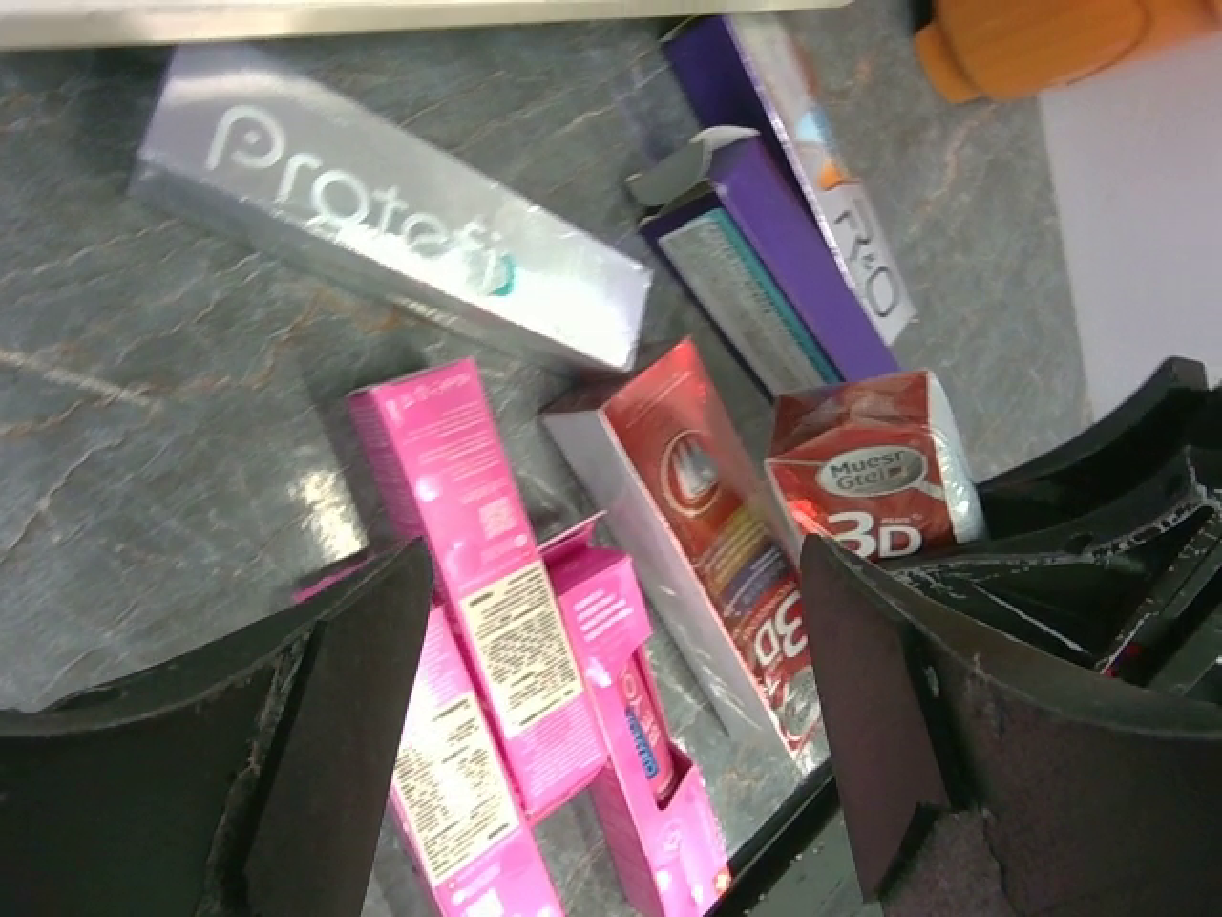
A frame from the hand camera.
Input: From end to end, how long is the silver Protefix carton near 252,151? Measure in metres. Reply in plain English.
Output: Lengthwise, the silver Protefix carton near 252,151 comes in at around 0.17 m.
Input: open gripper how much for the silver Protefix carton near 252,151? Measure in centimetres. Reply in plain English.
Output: From the image, the width of the silver Protefix carton near 252,151 is estimated at 5 cm.
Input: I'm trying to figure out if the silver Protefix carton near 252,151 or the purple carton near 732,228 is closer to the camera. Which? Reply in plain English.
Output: Of the silver Protefix carton near 252,151 and the purple carton near 732,228, the one in front from the camera's view is the silver Protefix carton.
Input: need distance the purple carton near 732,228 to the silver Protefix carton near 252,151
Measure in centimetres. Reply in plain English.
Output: In the real scene, the purple carton near 732,228 and the silver Protefix carton near 252,151 are separated by 19 cm, point to point.
